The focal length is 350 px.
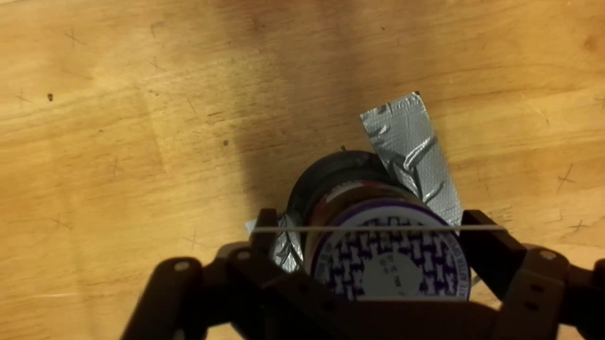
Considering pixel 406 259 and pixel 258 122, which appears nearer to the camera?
pixel 406 259

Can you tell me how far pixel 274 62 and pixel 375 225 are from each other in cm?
16.5

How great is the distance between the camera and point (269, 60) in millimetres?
261

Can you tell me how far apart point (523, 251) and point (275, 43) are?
21.0cm

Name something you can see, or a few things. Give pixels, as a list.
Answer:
- thin pale elastic band (369,228)

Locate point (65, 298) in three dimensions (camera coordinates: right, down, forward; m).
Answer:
(-0.196, 0.105, 0.287)

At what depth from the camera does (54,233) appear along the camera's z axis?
281mm

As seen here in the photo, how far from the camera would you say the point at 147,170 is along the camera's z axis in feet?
0.90

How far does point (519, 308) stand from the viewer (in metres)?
0.08

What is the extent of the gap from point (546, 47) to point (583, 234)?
0.476 feet

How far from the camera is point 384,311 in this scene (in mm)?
85

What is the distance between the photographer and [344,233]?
0.14 metres

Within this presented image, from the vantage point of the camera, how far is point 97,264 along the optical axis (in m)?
0.28

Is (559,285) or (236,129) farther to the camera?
(236,129)

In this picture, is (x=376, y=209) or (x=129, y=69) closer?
(x=376, y=209)

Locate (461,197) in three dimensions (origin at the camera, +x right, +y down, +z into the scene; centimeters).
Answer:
(12.1, 2.0, 26.7)

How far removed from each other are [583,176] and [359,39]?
7.83 inches

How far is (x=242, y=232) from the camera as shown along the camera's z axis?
276mm
